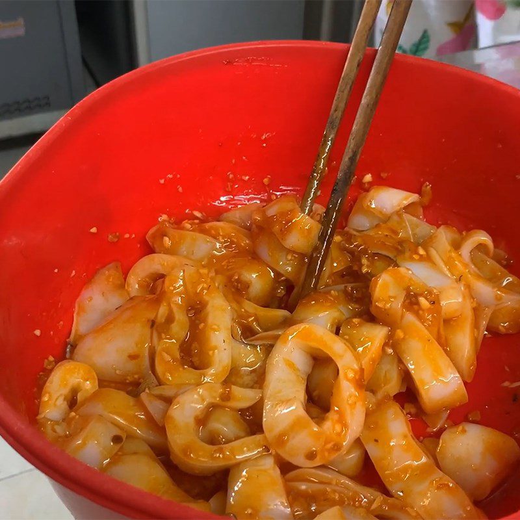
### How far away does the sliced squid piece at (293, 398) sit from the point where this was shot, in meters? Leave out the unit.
0.366

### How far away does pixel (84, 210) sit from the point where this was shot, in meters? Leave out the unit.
0.429

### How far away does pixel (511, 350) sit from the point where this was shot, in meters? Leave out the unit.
0.437

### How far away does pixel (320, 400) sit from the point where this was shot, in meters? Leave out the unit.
0.387

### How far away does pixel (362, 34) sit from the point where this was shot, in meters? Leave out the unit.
0.416

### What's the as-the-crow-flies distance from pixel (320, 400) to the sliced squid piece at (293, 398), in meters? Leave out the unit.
0.025

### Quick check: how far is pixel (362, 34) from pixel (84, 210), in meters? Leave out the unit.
0.153

